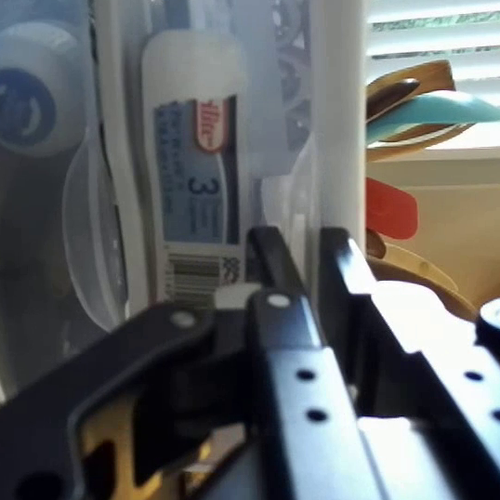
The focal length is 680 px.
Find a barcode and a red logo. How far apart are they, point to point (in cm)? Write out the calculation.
Barcode: pixel (191, 276), depth ≈ 17.6 cm
Red logo: pixel (208, 109), depth ≈ 16.4 cm
Offset across the image ≈ 4.2 cm
Depth offset = 17.6 − 16.4 = 1.2 cm
Straight-line distance = √(offset across the image² + depth offset²) = √(4.2² + 1.2²) = 4.4 cm
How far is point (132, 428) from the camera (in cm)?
11.5
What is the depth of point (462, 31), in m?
1.184
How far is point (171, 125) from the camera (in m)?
0.166
